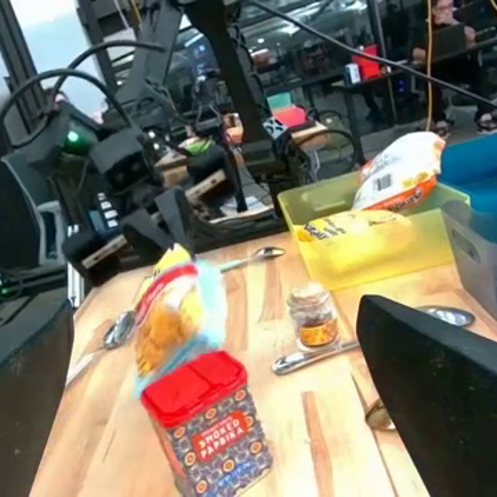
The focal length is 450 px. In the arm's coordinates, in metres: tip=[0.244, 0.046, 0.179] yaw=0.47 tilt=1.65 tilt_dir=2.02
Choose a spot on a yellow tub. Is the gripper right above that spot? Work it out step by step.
Yellow tub: at (349, 260)
Spot straight below the gripper: below the picture
Gap right in the picture ≈ 0.127 m
Gap up in the picture ≈ 0.378 m
Picture right, in the arm's axes = (cos(yaw), sin(yaw)) = (cos(0.47), sin(0.47)) = (0.892, 0.453)
Picture up, in the arm's axes = (-sin(yaw), cos(yaw)) = (-0.453, 0.892)
Move = gap right × picture right + gap up × picture up = 0.127 × (0.892, 0.453) + 0.378 × (-0.453, 0.892) = (-0.058, 0.395) m
Goal = tip + move = (0.244, 0.046) + (-0.058, 0.395) = (0.186, 0.441) m
Length of the move = √((-0.058)² + 0.395²) = 0.399 m
Lined up (within 0.02 m)? 0.399 ≥ 0.02, so no
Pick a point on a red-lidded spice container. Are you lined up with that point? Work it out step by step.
Red-lidded spice container: at (196, 401)
Spot straight below the gripper: below the picture
Gap right in the picture ≈ -0.044 m
Gap up in the picture ≈ 0.139 m
Picture right, in the arm's axes = (cos(yaw), sin(yaw)) = (cos(0.47), sin(0.47)) = (0.892, 0.453)
Picture up, in the arm's axes = (-sin(yaw), cos(yaw)) = (-0.453, 0.892)
Move = gap right × picture right + gap up × picture up = -0.044 × (0.892, 0.453) + 0.139 × (-0.453, 0.892) = (-0.102, 0.104) m
Goal = tip + move = (0.244, 0.046) + (-0.102, 0.104) = (0.142, 0.150) m
Length of the move = √((-0.102)² + 0.104²) = 0.146 m
Lined up (within 0.02 m)? 0.146 ≥ 0.02, so no
